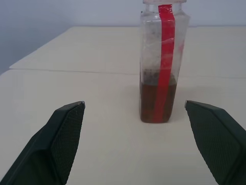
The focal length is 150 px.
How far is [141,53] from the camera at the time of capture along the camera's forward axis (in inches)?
6.38

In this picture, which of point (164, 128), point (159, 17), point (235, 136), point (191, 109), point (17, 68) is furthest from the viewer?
point (17, 68)

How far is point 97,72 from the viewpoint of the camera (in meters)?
0.332

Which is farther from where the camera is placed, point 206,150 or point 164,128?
point 164,128

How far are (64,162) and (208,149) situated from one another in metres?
0.070

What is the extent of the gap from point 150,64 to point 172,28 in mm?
41

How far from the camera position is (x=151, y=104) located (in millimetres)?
188

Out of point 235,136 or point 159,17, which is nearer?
point 235,136

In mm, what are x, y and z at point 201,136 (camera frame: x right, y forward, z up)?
(42, 84, -24)

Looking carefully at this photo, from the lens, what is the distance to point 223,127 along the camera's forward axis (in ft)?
0.217

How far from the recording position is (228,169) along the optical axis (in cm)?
6.3

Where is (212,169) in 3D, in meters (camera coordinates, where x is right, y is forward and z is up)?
(0.042, 0.073, -0.037)

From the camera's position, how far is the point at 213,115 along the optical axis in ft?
0.238

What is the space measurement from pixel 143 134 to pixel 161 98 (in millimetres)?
52

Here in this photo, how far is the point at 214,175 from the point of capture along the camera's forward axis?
0.070m

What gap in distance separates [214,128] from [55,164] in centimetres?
7.3

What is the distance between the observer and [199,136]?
3.35 inches

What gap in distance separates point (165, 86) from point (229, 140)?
0.115 meters

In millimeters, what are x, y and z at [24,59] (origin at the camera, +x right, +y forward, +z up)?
(-273, 409, 92)

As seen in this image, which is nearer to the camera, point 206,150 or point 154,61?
point 206,150

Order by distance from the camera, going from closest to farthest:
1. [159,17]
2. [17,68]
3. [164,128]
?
1. [159,17]
2. [164,128]
3. [17,68]

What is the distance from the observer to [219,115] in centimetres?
7.1
